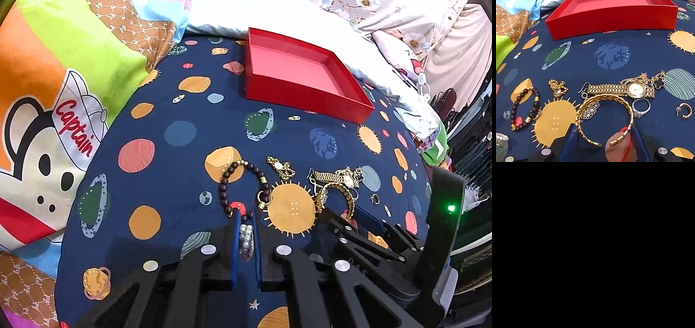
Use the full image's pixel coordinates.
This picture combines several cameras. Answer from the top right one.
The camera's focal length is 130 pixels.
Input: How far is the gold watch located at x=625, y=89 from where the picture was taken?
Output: about 15 cm
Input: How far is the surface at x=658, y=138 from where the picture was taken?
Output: about 11 cm
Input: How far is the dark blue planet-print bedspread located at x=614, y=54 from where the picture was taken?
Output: about 19 cm
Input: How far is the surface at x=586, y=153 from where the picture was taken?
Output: about 11 cm
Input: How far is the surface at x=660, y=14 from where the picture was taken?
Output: about 18 cm
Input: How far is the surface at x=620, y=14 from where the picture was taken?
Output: about 20 cm
